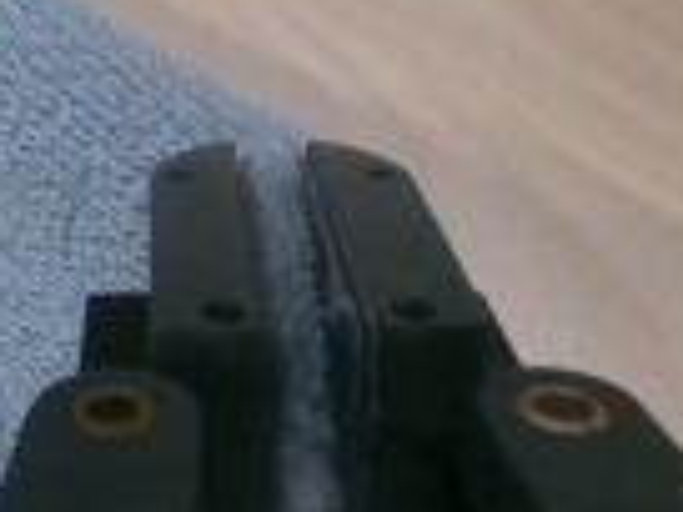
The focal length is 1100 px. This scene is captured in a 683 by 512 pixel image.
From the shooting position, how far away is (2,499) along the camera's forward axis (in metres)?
0.063

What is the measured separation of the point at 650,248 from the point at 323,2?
57 millimetres

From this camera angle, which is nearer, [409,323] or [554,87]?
[409,323]

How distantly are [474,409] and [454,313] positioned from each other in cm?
1.0

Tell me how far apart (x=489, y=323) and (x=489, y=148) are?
0.067 meters

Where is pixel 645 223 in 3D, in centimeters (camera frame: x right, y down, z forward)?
(3.7, -0.4, 14.2)

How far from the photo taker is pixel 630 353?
136mm

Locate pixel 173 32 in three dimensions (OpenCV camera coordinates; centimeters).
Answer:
(-2.6, -3.4, 16.3)

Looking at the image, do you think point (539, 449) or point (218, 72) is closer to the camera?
point (539, 449)

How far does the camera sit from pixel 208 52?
161mm

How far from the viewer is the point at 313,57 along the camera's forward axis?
0.158 meters

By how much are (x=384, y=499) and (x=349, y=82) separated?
0.081 metres

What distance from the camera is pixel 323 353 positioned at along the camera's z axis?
95 mm

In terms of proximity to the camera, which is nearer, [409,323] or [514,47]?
[409,323]

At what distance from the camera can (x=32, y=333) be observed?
0.456ft

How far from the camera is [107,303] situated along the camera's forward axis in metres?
0.094

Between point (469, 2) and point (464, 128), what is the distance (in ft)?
0.066

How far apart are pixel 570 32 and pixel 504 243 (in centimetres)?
3.2

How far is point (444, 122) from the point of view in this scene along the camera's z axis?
0.151 meters

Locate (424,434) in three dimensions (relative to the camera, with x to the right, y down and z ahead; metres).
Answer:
(0.006, 0.013, 0.085)

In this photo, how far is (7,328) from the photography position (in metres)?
0.141
